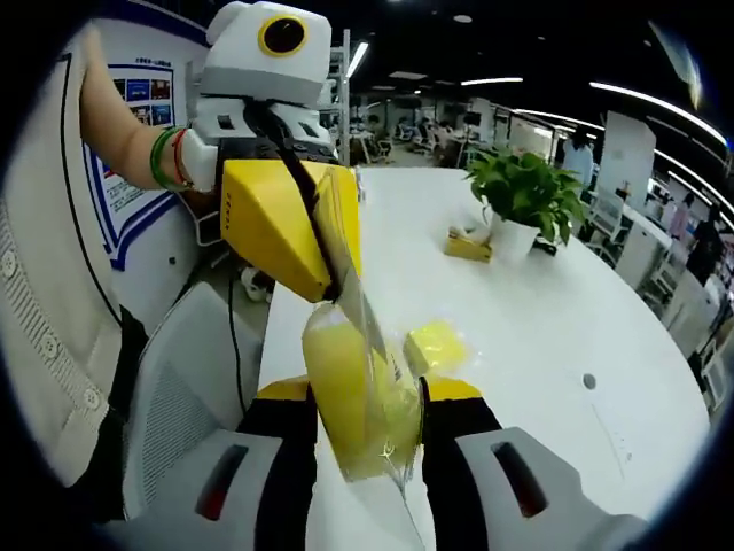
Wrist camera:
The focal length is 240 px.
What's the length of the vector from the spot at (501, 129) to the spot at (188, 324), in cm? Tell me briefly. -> The Euclidean distance from the spot at (501, 129) to the spot at (188, 324) measures 621 cm.
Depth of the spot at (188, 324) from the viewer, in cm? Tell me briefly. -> The spot at (188, 324) appears at a camera distance of 28 cm.
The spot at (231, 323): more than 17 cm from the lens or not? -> yep
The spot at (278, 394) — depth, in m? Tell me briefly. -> From the lens, the spot at (278, 394) is about 0.08 m away.
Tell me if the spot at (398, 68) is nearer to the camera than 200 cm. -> nope
